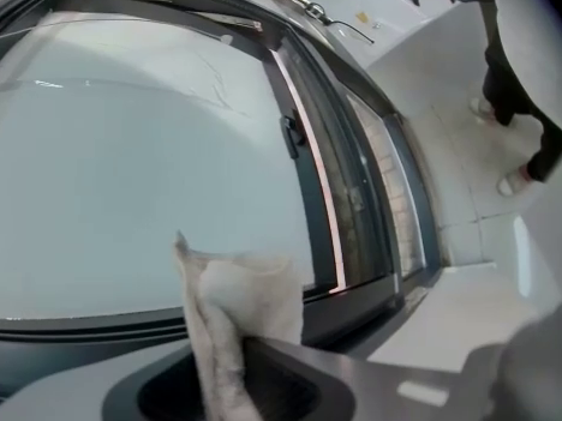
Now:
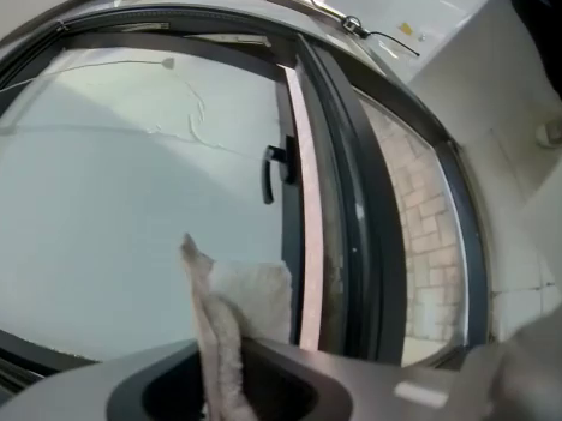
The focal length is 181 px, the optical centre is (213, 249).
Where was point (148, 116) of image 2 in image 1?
[179, 81]
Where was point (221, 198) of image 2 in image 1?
[258, 155]
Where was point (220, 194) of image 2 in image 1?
[257, 152]
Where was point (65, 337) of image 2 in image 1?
[157, 298]
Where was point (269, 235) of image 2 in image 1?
[292, 184]
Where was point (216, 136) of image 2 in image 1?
[239, 105]
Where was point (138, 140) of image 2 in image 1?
[180, 101]
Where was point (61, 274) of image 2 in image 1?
[139, 229]
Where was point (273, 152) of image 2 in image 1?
[288, 121]
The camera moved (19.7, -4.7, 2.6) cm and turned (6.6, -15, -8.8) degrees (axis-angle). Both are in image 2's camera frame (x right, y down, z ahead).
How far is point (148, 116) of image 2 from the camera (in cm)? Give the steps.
Match in image 1: (179, 81)
Lens distortion: too large to triangulate
Depth by eye ≈ 30.9 cm
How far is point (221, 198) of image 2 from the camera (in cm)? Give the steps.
Match in image 1: (258, 155)
Lens distortion: too large to triangulate
Depth by eye ≈ 30.6 cm
